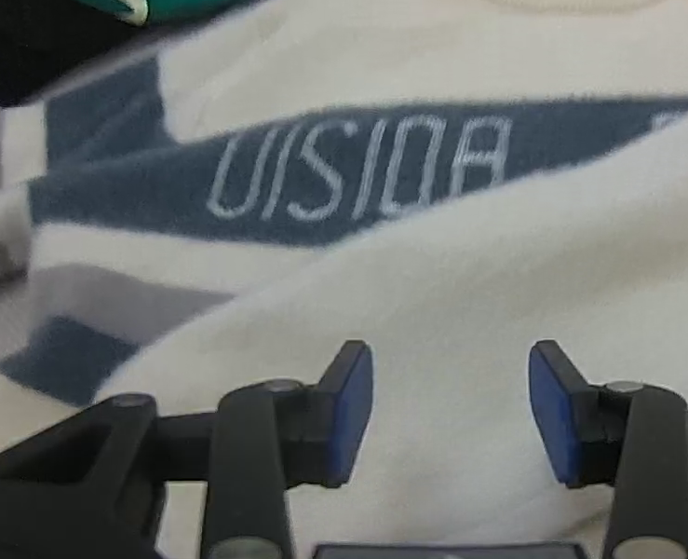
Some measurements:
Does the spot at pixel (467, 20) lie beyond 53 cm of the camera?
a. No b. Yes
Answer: a
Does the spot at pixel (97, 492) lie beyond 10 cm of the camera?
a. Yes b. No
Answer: b
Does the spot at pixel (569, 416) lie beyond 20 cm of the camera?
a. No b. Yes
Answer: a
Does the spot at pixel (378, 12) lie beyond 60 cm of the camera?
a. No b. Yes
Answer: a
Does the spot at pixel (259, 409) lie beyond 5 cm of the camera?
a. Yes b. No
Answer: a
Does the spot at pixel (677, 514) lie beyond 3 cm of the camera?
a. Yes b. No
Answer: a
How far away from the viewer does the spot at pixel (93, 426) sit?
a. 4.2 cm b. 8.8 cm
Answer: b
